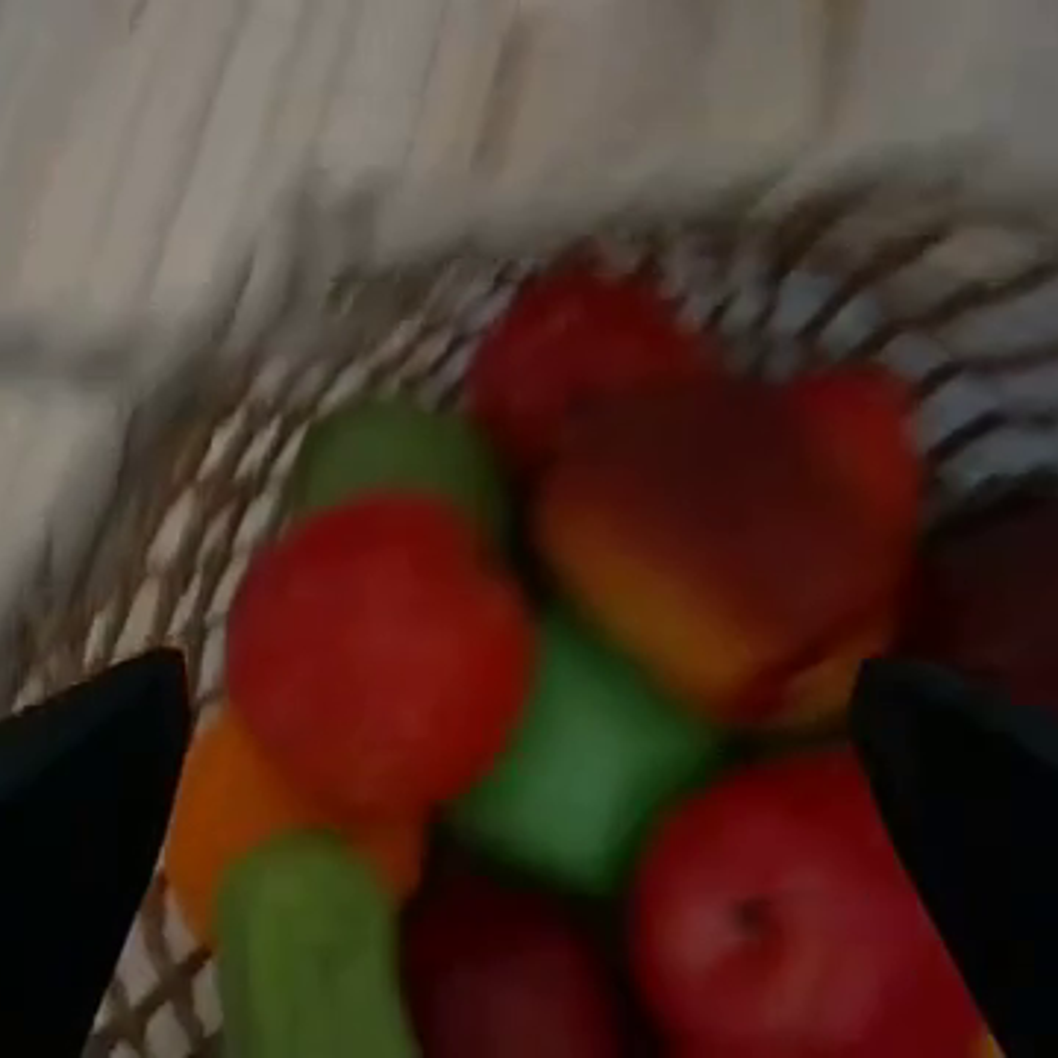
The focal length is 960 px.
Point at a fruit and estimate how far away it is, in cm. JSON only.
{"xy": [377, 665], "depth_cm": 20.2}
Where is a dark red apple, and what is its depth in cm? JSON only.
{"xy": [501, 965], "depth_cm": 23.6}
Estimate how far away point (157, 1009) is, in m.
0.248
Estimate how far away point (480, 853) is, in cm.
25.4
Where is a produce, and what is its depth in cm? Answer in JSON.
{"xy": [307, 909], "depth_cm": 21.3}
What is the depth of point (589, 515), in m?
0.226
